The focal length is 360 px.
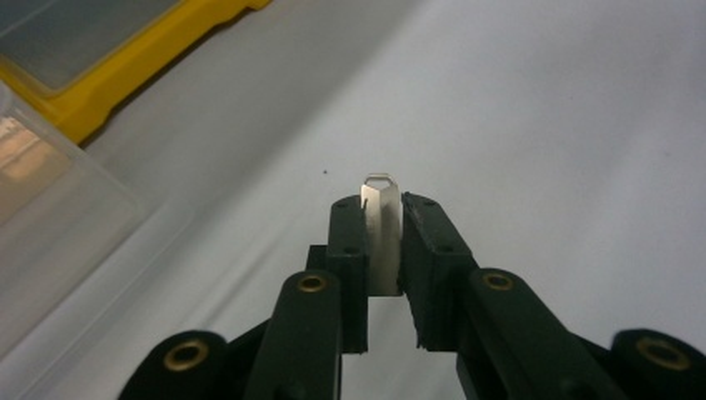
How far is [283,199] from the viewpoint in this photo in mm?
168

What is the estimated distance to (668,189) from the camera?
0.533 feet

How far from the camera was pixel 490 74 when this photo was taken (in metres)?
0.20

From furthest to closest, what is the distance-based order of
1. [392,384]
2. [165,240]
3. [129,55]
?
1. [129,55]
2. [165,240]
3. [392,384]

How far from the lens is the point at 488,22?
8.52 inches

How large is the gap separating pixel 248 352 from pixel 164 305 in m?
0.10

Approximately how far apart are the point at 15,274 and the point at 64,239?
22 mm

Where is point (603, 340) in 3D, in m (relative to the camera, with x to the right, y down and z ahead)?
(0.095, 0.053, 0.135)

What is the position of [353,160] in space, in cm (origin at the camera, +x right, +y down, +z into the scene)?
(0.0, -1.9, 17.6)

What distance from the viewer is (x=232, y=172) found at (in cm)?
17.6

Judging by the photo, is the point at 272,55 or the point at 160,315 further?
the point at 272,55

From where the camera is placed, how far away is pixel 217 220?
16.4 centimetres

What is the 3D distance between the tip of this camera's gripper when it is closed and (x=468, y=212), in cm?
6.3

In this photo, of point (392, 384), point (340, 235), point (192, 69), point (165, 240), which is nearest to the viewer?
point (340, 235)

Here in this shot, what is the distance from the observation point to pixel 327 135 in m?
0.18

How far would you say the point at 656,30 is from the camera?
0.680 ft

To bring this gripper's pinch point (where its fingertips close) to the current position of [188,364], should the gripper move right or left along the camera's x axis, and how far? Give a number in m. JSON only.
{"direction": "left", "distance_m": 0.035}

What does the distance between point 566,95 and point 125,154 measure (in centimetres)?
23.1

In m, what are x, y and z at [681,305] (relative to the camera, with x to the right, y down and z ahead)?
(0.128, 0.041, 0.140)

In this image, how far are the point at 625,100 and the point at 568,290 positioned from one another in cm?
11.2

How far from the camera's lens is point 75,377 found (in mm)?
136

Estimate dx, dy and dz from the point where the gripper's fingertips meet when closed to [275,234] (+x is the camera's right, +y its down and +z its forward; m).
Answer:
(-0.044, 0.007, 0.047)

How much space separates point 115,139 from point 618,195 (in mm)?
248

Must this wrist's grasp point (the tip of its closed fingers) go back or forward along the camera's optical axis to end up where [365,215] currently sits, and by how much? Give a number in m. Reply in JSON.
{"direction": "back", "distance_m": 0.022}

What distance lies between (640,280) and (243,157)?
0.597 feet

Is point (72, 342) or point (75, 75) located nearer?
point (72, 342)

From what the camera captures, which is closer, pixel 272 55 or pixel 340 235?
pixel 340 235
